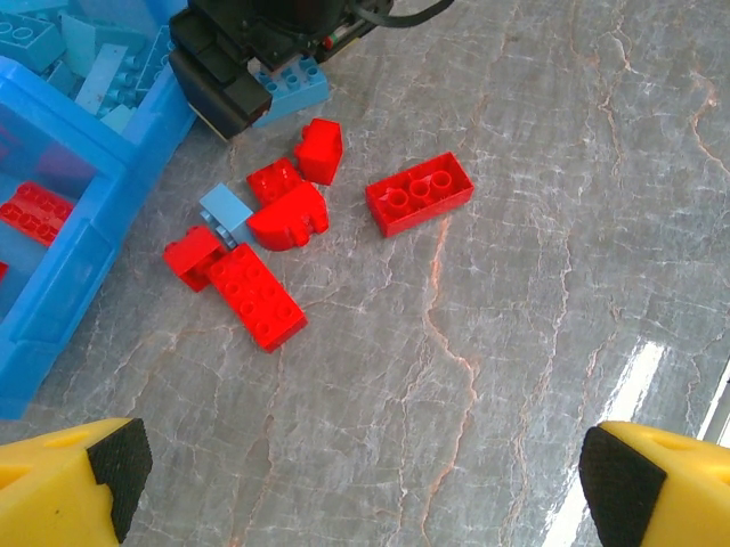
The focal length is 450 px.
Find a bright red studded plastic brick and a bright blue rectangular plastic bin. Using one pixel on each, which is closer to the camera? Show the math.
Bright red studded plastic brick: at (246, 285), depth ≈ 27.3 cm
Bright blue rectangular plastic bin: at (54, 145), depth ≈ 24.3 cm
Compare the depths: 24.3 < 27.3
Answer: bright blue rectangular plastic bin
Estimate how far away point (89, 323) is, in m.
0.288
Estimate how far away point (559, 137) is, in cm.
33.0
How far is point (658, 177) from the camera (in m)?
0.316
